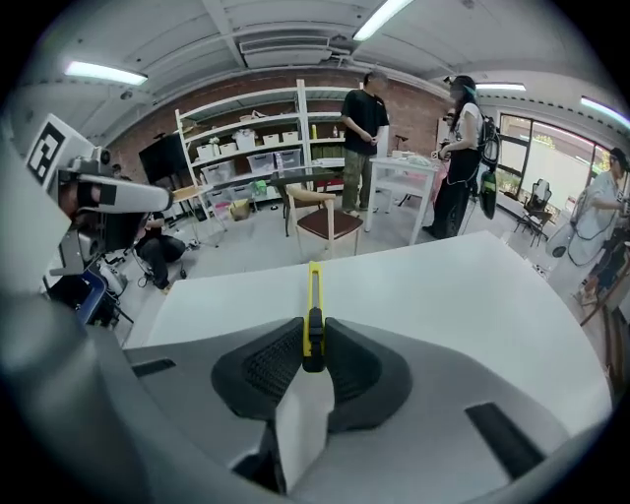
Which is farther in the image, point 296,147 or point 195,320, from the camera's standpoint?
point 296,147

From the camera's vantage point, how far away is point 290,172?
1.545 metres

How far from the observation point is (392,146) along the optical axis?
2746 millimetres

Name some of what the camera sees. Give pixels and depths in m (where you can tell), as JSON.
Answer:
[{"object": "backpack", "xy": [489, 143]}, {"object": "black shirt", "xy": [364, 119], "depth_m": 1.250}]

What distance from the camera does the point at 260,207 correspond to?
8.330 ft

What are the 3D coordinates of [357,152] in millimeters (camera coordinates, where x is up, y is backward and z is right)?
(1098, -1463, 447)

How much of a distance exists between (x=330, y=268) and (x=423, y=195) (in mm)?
1319

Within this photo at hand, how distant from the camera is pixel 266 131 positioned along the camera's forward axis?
2.224 metres

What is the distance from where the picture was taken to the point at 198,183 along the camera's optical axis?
2092 mm

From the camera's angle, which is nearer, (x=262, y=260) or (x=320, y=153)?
(x=262, y=260)

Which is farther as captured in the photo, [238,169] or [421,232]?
[238,169]

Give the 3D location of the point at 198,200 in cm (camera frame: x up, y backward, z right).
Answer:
(100.2, -244.2, -239.9)

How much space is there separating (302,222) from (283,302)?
2.994ft

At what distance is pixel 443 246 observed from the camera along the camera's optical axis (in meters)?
0.206

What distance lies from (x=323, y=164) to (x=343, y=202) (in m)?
0.916

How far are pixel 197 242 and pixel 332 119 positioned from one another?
2.923 meters

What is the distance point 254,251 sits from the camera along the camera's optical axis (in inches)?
59.50

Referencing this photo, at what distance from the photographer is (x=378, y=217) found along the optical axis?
1.944 meters
